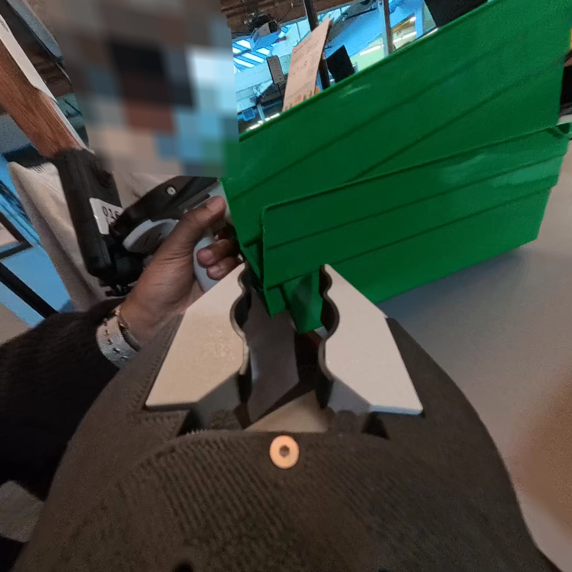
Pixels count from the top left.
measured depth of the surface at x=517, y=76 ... 5.8 inches
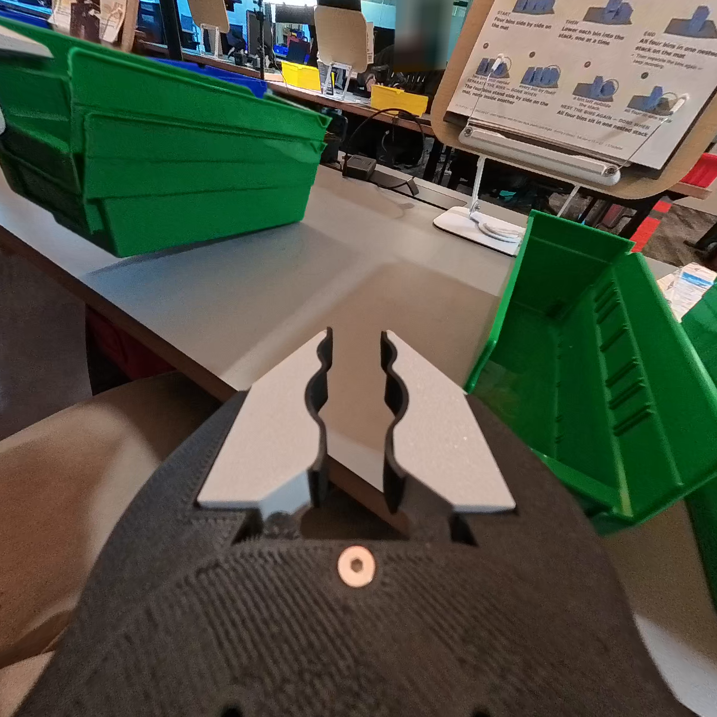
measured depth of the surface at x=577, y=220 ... 140.5 inches
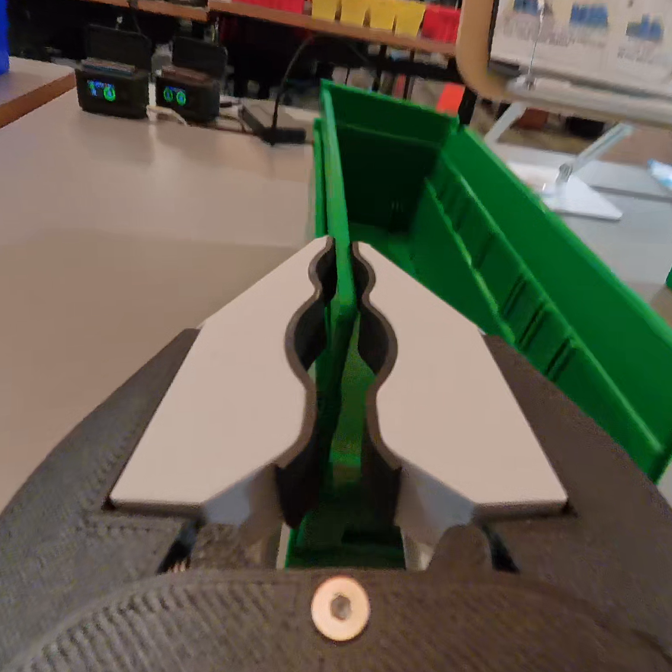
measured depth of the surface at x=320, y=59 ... 77.5 inches
